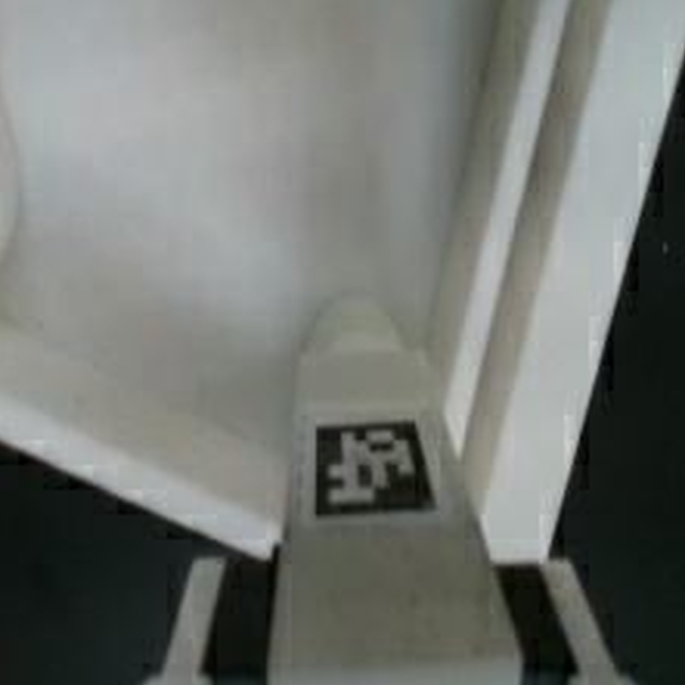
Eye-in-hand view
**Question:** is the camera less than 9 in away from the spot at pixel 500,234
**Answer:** yes

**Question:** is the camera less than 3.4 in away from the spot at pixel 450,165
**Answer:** no

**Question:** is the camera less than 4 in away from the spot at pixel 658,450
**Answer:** no

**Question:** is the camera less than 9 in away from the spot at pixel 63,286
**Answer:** yes

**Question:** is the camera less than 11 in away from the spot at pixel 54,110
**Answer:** yes

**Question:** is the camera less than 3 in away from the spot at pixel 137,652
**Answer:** no

